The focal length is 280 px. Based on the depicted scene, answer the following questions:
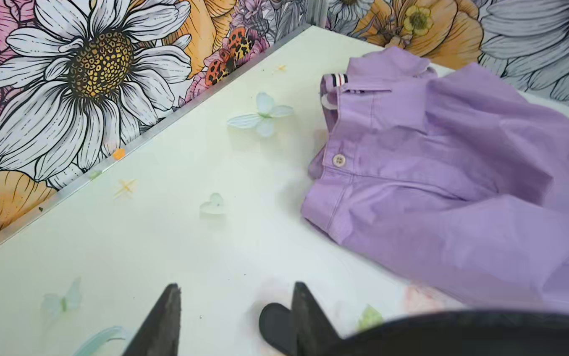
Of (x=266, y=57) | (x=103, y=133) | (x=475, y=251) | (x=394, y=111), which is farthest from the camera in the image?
(x=266, y=57)

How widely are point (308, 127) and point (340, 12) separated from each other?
420 mm

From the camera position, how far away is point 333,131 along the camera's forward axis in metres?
0.337

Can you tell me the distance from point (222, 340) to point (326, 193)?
180mm

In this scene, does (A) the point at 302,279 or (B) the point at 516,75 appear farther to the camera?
(B) the point at 516,75

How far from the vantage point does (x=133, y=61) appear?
388mm

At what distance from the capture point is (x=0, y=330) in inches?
10.82

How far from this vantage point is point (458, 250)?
0.993 ft

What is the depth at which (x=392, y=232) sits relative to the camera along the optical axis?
0.333 m

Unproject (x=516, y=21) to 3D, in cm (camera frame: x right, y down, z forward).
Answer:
(42.2, -27.5, 56.8)

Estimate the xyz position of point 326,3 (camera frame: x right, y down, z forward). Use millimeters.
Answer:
(109, -434, 726)

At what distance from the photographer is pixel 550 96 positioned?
0.617 meters

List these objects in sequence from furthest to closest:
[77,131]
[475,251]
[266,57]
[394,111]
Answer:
[266,57] > [77,131] > [394,111] > [475,251]

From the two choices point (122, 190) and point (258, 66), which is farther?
point (258, 66)

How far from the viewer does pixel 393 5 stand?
25.81 inches

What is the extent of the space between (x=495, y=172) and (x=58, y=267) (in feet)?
1.628

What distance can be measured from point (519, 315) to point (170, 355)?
0.087m

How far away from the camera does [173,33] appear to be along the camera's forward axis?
422 millimetres

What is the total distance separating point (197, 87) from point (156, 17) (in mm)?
164

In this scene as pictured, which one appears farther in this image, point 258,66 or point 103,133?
point 258,66

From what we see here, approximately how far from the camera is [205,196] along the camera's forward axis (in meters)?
0.395

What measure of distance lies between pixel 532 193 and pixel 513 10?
43.8 centimetres

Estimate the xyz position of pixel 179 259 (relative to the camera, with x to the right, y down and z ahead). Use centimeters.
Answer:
(-12.9, 9.1, 34.1)
